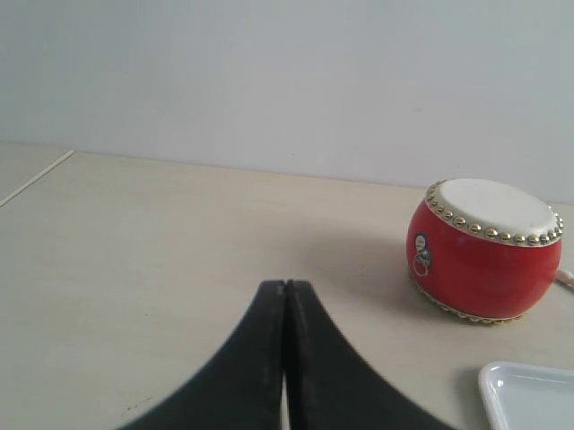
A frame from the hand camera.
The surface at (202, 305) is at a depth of forty-two centimetres.
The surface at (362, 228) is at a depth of fifty-eight centimetres.
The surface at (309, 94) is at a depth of sixty-six centimetres.
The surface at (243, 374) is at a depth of seven centimetres.
